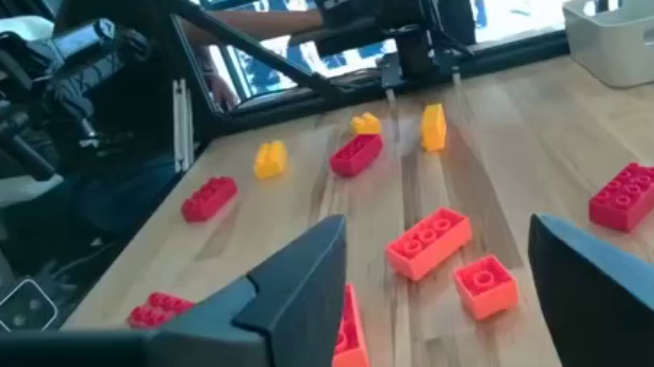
Query: With pixel columns counted from the left edge, is the centre column minus the orange block near (x=434, y=240)'s column positive or negative?
Result: negative
Query: Shifting my gaze from the orange block near (x=434, y=240) to the red block near (x=632, y=193) in this shot, do my eyes move left or right?
Result: right
Query: Which direction, right or left, would a camera pan that heads toward the red block near (x=632, y=193)?
Result: right
